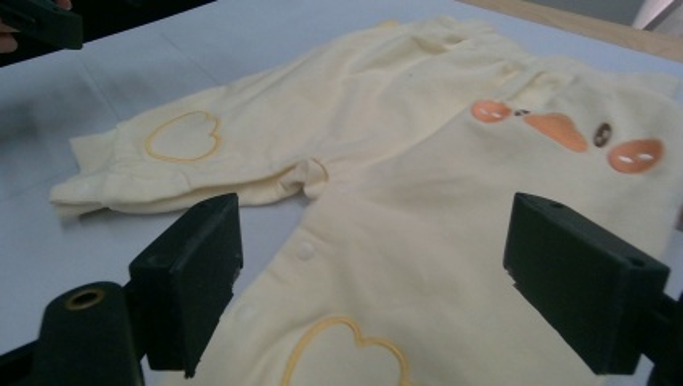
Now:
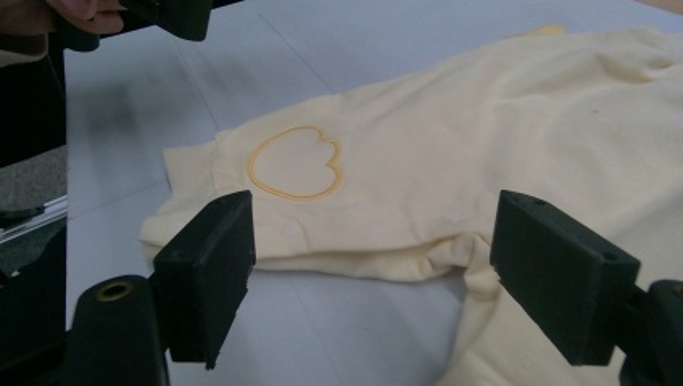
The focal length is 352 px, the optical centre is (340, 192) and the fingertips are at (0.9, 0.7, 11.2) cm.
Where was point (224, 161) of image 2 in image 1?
[125, 141]
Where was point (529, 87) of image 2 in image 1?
[368, 64]
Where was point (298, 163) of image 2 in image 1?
[188, 137]
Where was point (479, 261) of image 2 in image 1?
[313, 176]
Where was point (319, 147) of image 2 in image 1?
[205, 124]
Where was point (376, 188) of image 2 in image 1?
[246, 145]
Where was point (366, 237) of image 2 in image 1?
[234, 175]
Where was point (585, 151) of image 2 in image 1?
[403, 103]
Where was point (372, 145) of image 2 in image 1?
[245, 116]
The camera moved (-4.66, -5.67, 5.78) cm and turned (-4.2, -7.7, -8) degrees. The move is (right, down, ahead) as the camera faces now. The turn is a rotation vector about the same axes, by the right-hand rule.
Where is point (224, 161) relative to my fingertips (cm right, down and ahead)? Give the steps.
Same point in image 1: (125, 141)
Lens distortion: small
Corrected for the turn = (125, 141) rotated by (4.2, 7.7, 8) degrees = (193, 94)
Disparity in y = 94 - 161 = -67 px
Pixels from centre = 94 - 192 = -98 px
Depth = (focal length × move down - pixels from centre × move ahead) / disparity = (352 × (-5.67) - (-98) × 5.78) / (-67) = (-1995.84 - (-566.44)) / (-67) = -1429.4 / (-67) = 21.3 cm
Right of the camera = (x - centre x) × depth / focal length = (224 - 340) × 21.3 / 352 = -7.0 cm
Down from the camera = (y - centre y) × depth / focal length = (161 - 192) × 21.3 / 352 = -1.9 cm
Offset = (right, down, depth) - fingertips = (-7.0, -1.9, 21.3) - (0.9, 0.7, 11.2) = (-7.9, -2.6, 10.1) cm
Between the fingers? no
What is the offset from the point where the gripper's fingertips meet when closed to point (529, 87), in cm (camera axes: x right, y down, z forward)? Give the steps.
Same point in image 1: (368, 64)
Lens distortion: small
Corrected for the turn = (368, 64) rotated by (4.2, 7.7, 8) degrees = (438, 39)
Disparity in x = 438 - 529 = -91 px
Pixels from centre = 438 - 340 = 98 px
Depth = (focal length × move right - pixels from centre × move ahead) / disparity = (352 × (-4.66) - 98 × 5.78) / (-91) = (-1640.32 - 566.44) / (-91) = -2206.76 / (-91) = 24.3 cm
Right of the camera = (x - centre x) × depth / focal length = (529 - 340) × 24.3 / 352 = 13.0 cm
Down from the camera = (y - centre y) × depth / focal length = (87 - 192) × 24.3 / 352 = -7.2 cm
Offset = (right, down, depth) - fingertips = (13.0, -7.2, 24.3) - (0.9, 0.7, 11.2) = (12.1, -7.9, 13.1) cm
Between the fingers? no
